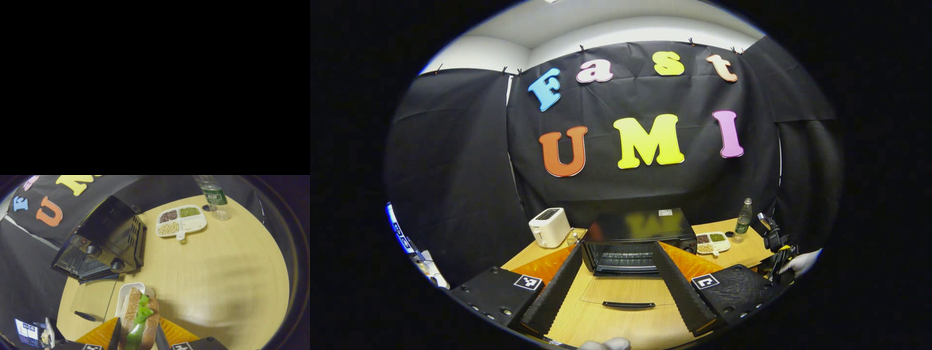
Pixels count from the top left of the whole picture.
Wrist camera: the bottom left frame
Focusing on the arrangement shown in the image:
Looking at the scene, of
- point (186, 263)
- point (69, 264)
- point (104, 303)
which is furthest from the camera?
point (69, 264)

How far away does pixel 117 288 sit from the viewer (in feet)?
1.00

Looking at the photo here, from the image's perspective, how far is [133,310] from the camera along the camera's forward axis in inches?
4.47

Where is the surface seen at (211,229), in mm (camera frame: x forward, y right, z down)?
(258, 160, -107)

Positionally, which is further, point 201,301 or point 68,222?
point 68,222

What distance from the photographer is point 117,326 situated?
0.10m

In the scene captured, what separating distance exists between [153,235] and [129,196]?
1.064ft

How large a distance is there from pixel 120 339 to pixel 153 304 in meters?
0.07

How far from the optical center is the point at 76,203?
0.43 metres

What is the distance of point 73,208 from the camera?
45.0 cm

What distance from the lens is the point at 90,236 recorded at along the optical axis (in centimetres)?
17.4

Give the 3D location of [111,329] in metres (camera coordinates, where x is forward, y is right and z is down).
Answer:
(0.088, -0.043, 0.081)

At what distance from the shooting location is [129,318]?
0.11 m

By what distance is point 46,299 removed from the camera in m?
0.64

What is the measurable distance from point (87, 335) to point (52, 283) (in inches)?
42.30

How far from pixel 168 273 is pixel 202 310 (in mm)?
122

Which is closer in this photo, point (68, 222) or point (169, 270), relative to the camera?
point (169, 270)

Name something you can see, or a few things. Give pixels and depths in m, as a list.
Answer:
- sandwich [139, 319]: 0.103 m
